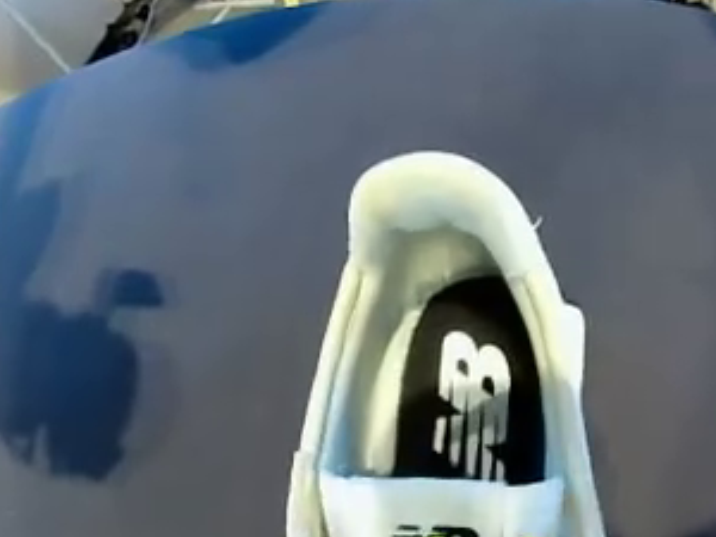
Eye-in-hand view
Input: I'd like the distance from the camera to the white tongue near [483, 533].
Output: ~4.2in
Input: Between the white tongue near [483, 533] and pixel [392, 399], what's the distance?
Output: ~2.1in
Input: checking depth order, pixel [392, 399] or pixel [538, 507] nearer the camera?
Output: pixel [538, 507]
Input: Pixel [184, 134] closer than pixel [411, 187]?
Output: no
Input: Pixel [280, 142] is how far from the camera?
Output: ~12.2in
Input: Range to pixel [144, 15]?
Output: ~82.4in
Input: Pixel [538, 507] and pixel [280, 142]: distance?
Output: ~10.4in
